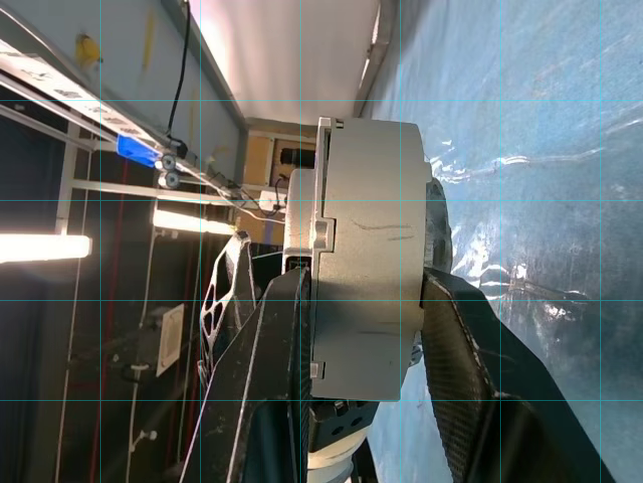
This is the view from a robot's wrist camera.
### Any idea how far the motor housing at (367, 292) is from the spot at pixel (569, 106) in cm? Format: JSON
{"value_cm": 14.1}

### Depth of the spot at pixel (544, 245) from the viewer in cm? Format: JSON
{"value_cm": 17.2}

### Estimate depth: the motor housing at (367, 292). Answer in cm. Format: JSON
{"value_cm": 9.1}

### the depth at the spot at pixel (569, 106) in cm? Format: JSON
{"value_cm": 16.7}

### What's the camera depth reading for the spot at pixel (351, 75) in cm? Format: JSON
{"value_cm": 92.2}

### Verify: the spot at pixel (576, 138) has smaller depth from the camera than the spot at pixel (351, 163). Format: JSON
{"value": false}

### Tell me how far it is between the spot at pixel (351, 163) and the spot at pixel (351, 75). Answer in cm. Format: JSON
{"value_cm": 90.7}

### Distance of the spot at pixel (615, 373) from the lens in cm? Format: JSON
{"value_cm": 12.6}

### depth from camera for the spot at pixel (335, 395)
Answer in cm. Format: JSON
{"value_cm": 10.4}

